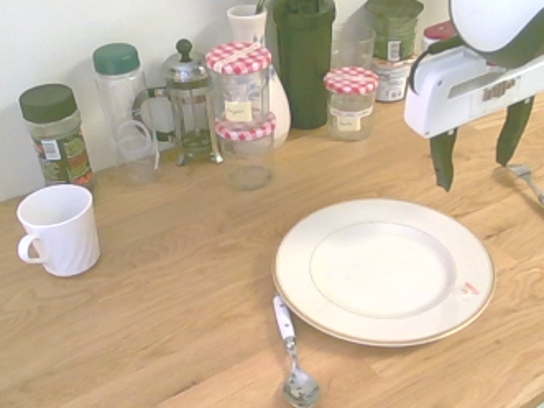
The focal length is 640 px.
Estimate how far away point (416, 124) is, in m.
0.65
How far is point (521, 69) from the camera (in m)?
0.67
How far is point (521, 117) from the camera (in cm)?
72.8
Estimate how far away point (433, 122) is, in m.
0.65
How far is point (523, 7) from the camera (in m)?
0.45
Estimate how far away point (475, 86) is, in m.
0.65
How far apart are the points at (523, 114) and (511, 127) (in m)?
0.02
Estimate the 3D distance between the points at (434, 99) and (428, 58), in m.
0.04
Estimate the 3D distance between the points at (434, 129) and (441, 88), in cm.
4.7
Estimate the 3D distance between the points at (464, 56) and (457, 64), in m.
0.01
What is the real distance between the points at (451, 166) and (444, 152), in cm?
2.6
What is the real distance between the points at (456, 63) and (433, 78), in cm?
2.9
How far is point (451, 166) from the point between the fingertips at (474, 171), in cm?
5.9
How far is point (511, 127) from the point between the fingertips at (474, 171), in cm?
6.7
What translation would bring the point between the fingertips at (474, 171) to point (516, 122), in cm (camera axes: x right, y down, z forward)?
3.9, -5.3, -3.5
